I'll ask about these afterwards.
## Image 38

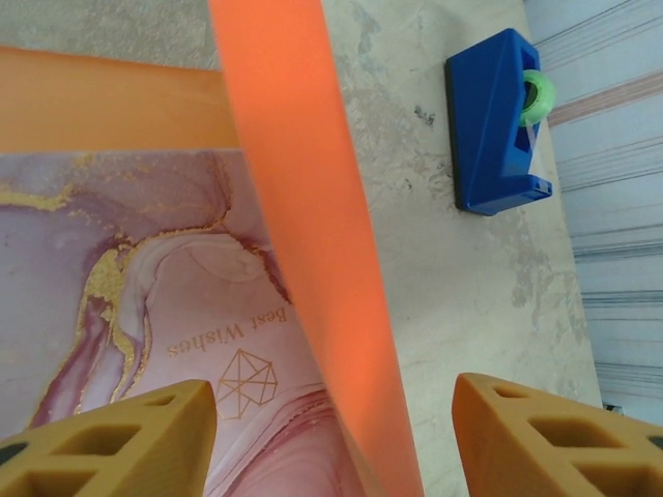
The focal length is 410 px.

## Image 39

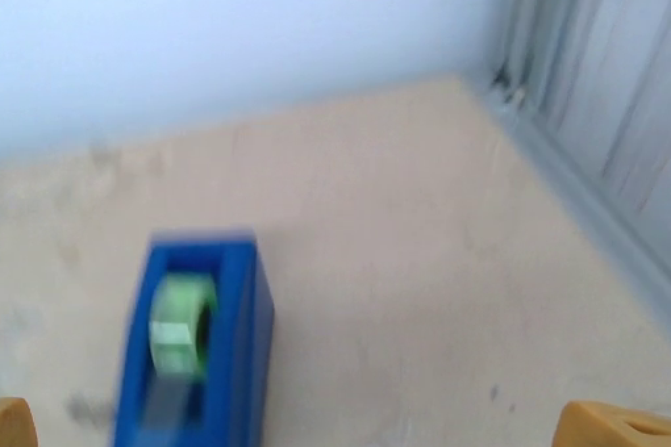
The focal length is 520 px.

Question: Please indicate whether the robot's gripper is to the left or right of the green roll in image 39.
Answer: right

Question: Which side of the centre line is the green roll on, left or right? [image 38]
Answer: right

